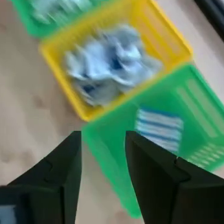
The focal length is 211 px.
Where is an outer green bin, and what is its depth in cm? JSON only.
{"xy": [193, 114], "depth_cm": 27.9}
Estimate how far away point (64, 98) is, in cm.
30.3
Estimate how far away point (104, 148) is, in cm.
27.8
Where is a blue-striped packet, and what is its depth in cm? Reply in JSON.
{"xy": [159, 129], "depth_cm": 28.5}
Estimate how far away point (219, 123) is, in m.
0.24
